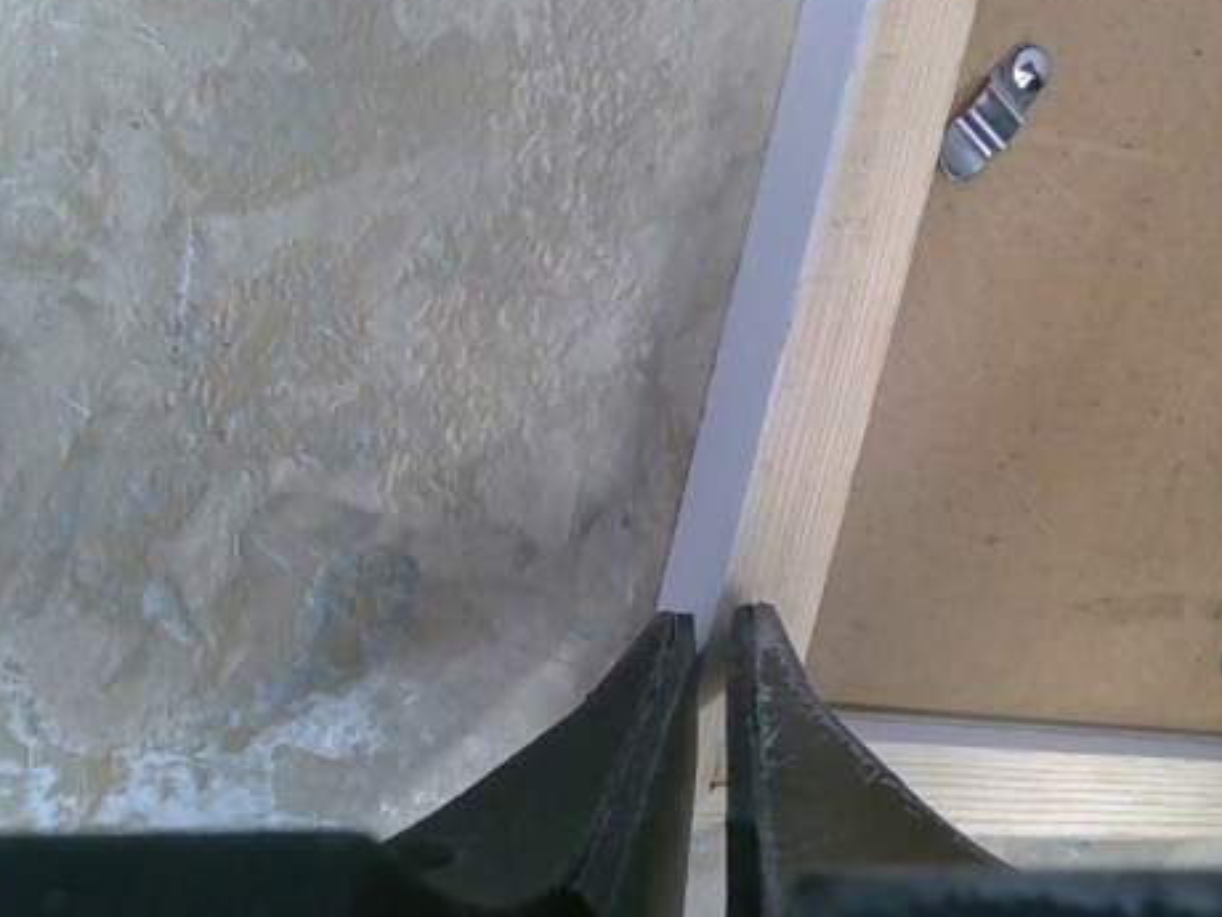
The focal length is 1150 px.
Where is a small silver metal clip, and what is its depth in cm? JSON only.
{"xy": [989, 120], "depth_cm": 15.7}
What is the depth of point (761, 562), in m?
0.149
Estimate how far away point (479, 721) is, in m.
0.160
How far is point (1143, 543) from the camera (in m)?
0.187
